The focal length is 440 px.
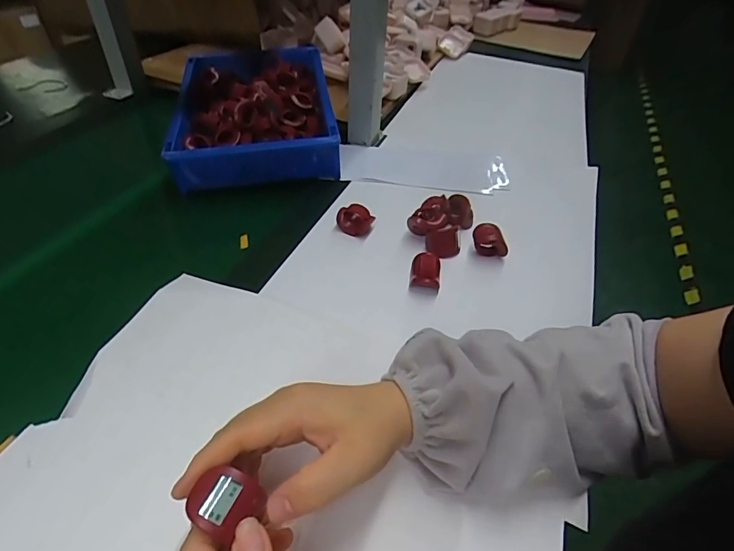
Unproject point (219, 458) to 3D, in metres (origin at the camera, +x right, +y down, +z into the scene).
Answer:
(-0.079, 0.098, 0.233)

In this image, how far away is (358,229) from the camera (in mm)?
488

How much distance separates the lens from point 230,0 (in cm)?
86.0

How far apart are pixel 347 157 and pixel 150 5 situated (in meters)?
0.646

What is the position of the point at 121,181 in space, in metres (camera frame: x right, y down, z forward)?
(-0.547, -0.208, 0.970)

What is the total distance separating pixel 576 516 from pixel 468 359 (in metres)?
0.134

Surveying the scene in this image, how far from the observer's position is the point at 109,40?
728 millimetres

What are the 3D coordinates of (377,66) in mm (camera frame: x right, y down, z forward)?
(15, -287, 599)

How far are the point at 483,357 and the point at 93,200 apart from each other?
106.2 cm

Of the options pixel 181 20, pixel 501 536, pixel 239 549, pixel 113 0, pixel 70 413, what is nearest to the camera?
pixel 239 549

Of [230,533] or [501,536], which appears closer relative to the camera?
[230,533]

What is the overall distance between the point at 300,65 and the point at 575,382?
2.150 ft

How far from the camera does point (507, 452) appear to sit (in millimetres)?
271

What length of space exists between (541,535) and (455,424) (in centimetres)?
10.4

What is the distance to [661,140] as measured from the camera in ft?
6.820

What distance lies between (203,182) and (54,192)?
767mm

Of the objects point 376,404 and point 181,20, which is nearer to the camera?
point 376,404

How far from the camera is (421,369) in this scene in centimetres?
29.1

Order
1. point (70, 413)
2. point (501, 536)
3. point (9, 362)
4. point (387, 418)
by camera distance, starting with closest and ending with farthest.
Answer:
point (387, 418) < point (501, 536) < point (70, 413) < point (9, 362)

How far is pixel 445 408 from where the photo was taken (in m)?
0.270

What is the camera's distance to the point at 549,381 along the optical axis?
287mm

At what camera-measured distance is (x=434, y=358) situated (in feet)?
0.960

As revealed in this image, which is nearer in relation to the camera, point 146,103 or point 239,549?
point 239,549
